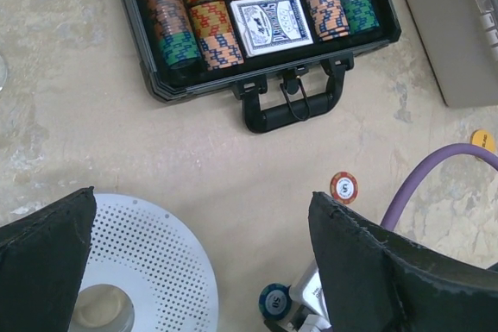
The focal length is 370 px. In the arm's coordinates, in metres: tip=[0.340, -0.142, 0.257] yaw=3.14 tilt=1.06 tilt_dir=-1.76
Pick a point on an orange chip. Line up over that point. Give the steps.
Orange chip: at (343, 186)
Where the gripper would land: (145, 201)
Error right in the image ≈ 0.251 m
Error up in the image ≈ 0.020 m
Image right, in the arm's axes = (cos(yaw), sin(yaw)) = (cos(3.14), sin(3.14)) = (-1.000, 0.002)
Image up, in the arm's axes = (-sin(yaw), cos(yaw)) = (-0.002, -1.000)
Move = error right × image right + error up × image up = 0.251 × (-1.000, 0.002) + 0.020 × (-0.002, -1.000) = (-0.251, -0.019) m
Goal = tip + move = (0.340, -0.142) + (-0.251, -0.019) = (0.089, -0.161) m
Length of the move = √((-0.251)² + (-0.019)²) = 0.252 m
Lined up before moving (within 0.02 m)? 0.252 ≥ 0.02, so no
